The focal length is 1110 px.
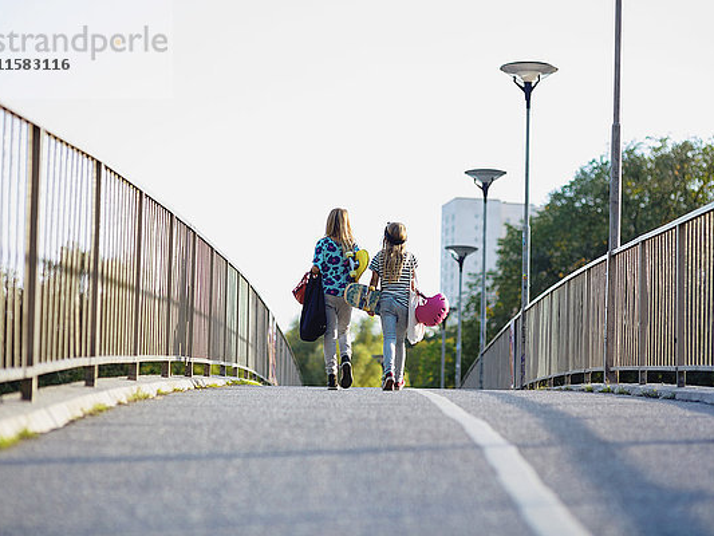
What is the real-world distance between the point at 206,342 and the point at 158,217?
332 cm

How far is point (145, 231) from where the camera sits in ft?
33.1

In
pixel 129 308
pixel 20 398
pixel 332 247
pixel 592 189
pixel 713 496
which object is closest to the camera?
pixel 713 496

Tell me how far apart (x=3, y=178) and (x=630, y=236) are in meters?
44.0

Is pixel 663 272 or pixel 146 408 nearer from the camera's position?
pixel 146 408

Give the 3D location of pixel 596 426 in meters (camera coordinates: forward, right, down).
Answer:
(6.80, 1.47, 0.97)

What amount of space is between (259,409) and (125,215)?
2.35 meters

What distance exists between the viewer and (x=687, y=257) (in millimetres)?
10925

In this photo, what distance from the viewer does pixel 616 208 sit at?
17788 millimetres

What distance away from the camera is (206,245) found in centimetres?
1397

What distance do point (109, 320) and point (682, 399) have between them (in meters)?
5.24

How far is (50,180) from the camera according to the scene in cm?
714

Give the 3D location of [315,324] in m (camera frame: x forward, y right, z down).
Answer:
(11.53, -0.43, 0.59)

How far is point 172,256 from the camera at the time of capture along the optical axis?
11.4m

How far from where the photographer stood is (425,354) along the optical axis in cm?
7750

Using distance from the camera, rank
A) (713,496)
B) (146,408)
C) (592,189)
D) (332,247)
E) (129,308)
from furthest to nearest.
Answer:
1. (592,189)
2. (332,247)
3. (129,308)
4. (146,408)
5. (713,496)

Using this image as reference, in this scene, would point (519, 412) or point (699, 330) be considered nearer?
point (519, 412)

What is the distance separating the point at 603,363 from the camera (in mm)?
14395

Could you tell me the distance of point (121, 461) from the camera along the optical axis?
5379mm

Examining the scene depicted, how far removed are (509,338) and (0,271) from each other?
71.9ft

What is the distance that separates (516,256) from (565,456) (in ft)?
156

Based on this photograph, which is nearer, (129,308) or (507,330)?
(129,308)

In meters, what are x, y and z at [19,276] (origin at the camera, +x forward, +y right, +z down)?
(6.48, -1.95, 0.05)
